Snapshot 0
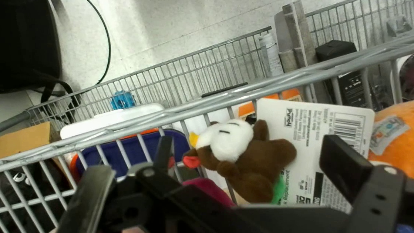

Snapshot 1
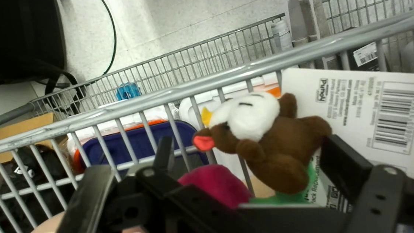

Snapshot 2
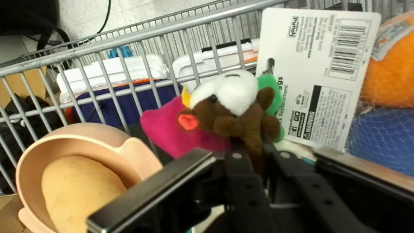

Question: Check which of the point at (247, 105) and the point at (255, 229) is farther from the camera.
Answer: The point at (247, 105) is further.

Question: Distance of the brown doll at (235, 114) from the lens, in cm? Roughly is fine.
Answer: Its depth is about 17 cm.

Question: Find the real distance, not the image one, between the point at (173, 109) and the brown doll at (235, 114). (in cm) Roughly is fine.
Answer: My estimate is 7 cm.

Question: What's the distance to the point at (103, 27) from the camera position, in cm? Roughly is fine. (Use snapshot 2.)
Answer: That's 94 cm.

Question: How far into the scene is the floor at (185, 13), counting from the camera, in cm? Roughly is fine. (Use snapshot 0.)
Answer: Its depth is about 88 cm.

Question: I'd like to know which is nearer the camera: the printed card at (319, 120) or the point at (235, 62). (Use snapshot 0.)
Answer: the printed card at (319, 120)

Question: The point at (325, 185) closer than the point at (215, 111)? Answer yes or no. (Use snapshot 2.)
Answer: Yes.

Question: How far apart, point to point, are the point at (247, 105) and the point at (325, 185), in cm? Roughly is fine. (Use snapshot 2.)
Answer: The distance is about 8 cm.

